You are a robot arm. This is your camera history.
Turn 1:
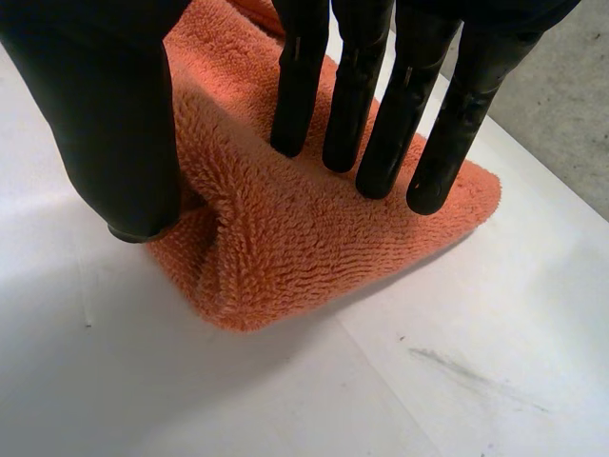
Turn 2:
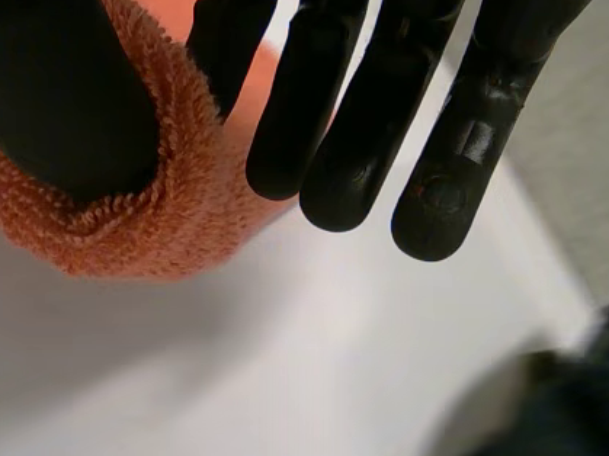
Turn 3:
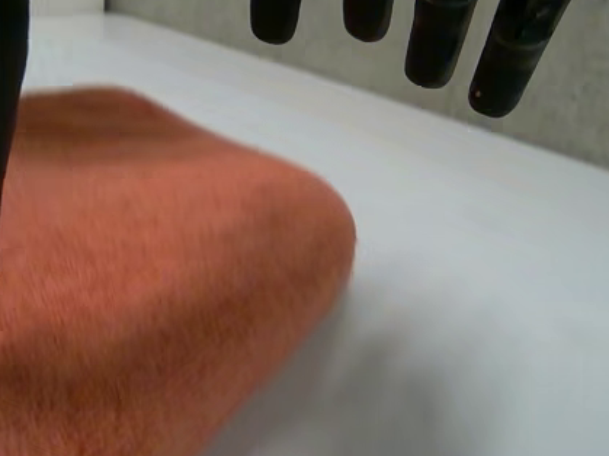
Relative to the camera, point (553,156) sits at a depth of 59.5 centimeters.
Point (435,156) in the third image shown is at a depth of 51.6 centimeters.
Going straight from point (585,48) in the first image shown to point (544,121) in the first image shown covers 9.9 centimeters.
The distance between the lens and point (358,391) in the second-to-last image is 24.1 centimeters.
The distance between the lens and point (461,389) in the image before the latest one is 30.3 centimeters.
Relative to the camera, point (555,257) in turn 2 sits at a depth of 57.1 centimeters.
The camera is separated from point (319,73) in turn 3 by 72.2 centimeters.
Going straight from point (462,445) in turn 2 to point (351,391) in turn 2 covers 8.0 centimeters.
